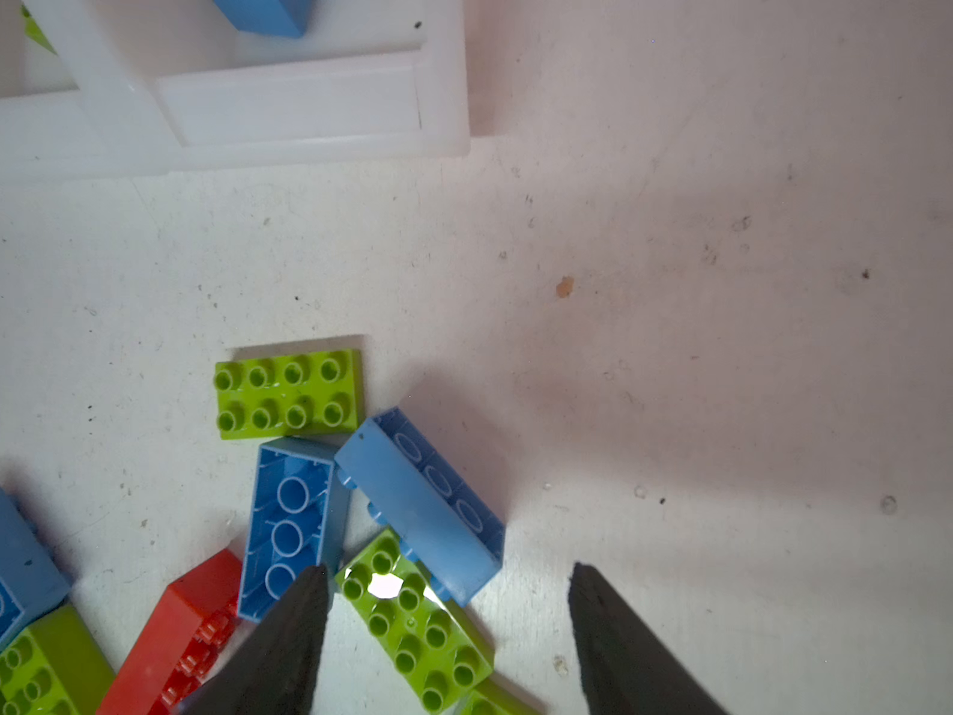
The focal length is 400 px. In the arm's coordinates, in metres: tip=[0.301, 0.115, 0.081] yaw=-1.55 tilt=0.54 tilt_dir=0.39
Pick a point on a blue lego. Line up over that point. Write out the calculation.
Blue lego: pixel (420, 498)
Spot straight below the gripper: (464, 525)
Offset right in the picture ≈ -0.015 m
Offset up in the picture ≈ 0.007 m
Picture right, in the arm's axes = (cos(yaw), sin(yaw)) = (cos(-1.55), sin(-1.55)) = (0.021, -1.000)
Picture up, in the arm's axes = (-sin(yaw), cos(yaw)) = (1.000, 0.021)
Move = offset right × picture right + offset up × picture up = -0.015 × (0.021, -1.000) + 0.007 × (1.000, 0.021) = (0.007, 0.015) m
Target = tip + move = (0.301, 0.115) + (0.007, 0.015) = (0.308, 0.130) m
Length of the move = √(0.007² + 0.015²) = 0.017 m
Already lined up (within 0.02 m)? 0.017 < 0.02, so yes
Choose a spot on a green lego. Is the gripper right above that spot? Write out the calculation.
Green lego: pixel (420, 617)
Spot straight below the gripper: (464, 525)
Offset right in the picture ≈ -0.021 m
Offset up in the picture ≈ -0.043 m
Picture right, in the arm's axes = (cos(yaw), sin(yaw)) = (cos(-1.55), sin(-1.55)) = (0.021, -1.000)
Picture up, in the arm's axes = (-sin(yaw), cos(yaw)) = (1.000, 0.021)
Move = offset right × picture right + offset up × picture up = -0.021 × (0.021, -1.000) + (-0.043) × (1.000, 0.021) = (-0.043, 0.020) m
Target = tip + move = (0.301, 0.115) + (-0.043, 0.020) = (0.258, 0.135) m
Length of the move = √((-0.043)² + 0.020²) = 0.047 m
Lined up (within 0.02 m)? 0.047 ≥ 0.02, so no
